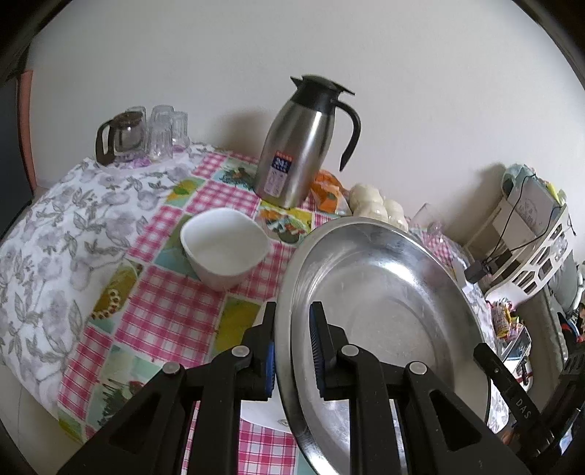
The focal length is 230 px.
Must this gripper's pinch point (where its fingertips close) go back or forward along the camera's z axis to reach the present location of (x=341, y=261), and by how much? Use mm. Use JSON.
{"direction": "forward", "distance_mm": 47}

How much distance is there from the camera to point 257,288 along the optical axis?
12.75 inches

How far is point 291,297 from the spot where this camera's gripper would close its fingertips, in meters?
0.024

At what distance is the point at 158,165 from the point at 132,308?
0.357 m

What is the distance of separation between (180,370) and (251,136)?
0.613 m

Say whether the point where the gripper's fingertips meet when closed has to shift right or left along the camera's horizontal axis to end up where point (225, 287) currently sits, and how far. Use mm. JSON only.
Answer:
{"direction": "left", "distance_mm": 86}

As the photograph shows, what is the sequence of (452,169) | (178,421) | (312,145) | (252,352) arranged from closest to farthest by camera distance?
(178,421)
(252,352)
(312,145)
(452,169)

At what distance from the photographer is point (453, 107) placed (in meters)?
0.419

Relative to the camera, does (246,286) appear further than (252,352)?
Yes

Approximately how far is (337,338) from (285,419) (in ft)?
0.605

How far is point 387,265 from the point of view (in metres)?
0.201

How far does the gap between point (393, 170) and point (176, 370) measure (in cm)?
68.9

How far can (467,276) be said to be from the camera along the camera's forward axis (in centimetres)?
50.8

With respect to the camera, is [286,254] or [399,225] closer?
[286,254]

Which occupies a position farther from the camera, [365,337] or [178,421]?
[365,337]

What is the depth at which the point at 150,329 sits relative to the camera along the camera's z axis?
22.7cm

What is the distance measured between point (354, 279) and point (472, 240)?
0.875m

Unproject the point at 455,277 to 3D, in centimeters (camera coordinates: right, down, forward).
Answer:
(49.7, 7.8, 54.5)

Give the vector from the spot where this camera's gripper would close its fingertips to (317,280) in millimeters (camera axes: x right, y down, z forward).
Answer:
(19, -15, 26)

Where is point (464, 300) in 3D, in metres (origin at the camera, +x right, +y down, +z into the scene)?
(0.187, 0.053, 0.185)

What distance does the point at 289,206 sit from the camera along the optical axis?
1.550 feet

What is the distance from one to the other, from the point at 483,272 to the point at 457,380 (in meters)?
0.492

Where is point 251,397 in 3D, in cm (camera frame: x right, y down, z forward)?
(-1.4, 5.2, 6.7)

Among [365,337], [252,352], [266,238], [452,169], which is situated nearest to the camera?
[252,352]

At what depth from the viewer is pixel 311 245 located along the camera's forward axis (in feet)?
0.459

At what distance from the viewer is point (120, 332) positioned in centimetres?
20.5

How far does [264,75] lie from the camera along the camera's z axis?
43.8 cm
